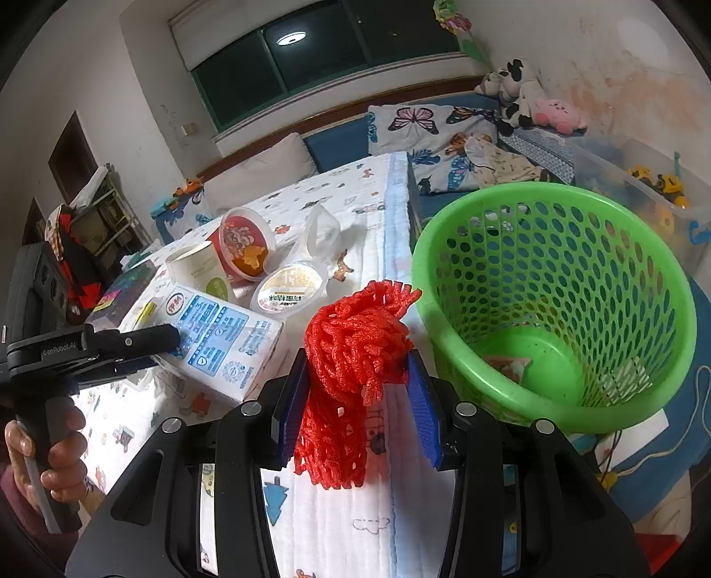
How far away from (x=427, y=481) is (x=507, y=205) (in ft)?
0.932

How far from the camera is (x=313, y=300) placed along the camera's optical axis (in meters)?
0.208

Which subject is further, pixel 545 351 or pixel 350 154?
pixel 350 154

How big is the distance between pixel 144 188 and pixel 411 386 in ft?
7.302

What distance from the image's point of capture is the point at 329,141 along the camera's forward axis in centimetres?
119.8

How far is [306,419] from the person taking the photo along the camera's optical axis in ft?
0.353

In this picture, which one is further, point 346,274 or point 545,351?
point 545,351

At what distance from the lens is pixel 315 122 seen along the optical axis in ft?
4.531

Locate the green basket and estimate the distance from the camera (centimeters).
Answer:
(556, 248), 27.8 centimeters

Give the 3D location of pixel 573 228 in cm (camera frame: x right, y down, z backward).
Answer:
(25.9, -7.1, -24.7)

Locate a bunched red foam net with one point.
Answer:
[351,369]

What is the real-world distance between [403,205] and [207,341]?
0.897 feet

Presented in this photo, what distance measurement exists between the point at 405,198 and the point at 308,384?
0.305 metres

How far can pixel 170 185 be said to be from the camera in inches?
57.78

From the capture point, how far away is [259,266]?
1.013ft

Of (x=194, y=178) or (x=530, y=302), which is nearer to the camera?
(x=530, y=302)

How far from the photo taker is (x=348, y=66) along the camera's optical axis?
1.556 metres

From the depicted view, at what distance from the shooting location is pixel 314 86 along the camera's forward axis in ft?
5.359

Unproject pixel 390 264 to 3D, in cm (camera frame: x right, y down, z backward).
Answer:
(3.0, -2.1, -24.9)
